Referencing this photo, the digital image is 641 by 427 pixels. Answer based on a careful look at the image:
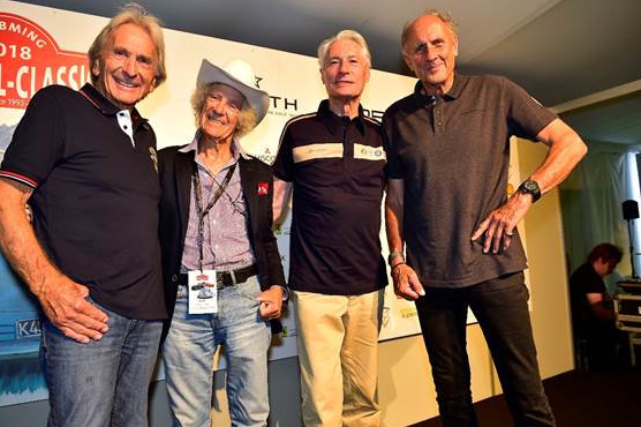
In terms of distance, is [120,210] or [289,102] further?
[289,102]

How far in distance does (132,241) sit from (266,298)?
519mm

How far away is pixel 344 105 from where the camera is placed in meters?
1.78

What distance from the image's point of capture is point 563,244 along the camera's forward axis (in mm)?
3712

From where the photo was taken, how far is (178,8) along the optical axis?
2107 mm

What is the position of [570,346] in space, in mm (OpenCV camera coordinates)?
(2197, 1171, 3742)

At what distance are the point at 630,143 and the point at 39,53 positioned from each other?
7.97m

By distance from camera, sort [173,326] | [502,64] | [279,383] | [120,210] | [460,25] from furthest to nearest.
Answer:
1. [502,64]
2. [460,25]
3. [279,383]
4. [173,326]
5. [120,210]

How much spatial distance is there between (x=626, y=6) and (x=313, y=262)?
274 centimetres

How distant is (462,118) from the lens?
4.86 feet

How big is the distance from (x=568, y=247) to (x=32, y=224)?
6.89 m

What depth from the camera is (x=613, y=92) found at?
3613mm

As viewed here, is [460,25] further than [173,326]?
Yes

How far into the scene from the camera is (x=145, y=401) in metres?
1.30

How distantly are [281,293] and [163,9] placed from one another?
1.55 metres

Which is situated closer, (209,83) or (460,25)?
(209,83)

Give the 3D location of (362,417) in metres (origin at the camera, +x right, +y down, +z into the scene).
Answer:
(0.17, 0.83, 1.73)

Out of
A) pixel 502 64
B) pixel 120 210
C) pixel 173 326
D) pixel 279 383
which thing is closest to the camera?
pixel 120 210

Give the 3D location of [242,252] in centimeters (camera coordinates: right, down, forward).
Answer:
(-28, 14, 152)

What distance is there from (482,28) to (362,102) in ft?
3.19

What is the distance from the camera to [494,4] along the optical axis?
2566mm

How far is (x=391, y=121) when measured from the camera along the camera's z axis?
169 centimetres

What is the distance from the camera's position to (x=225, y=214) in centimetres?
152
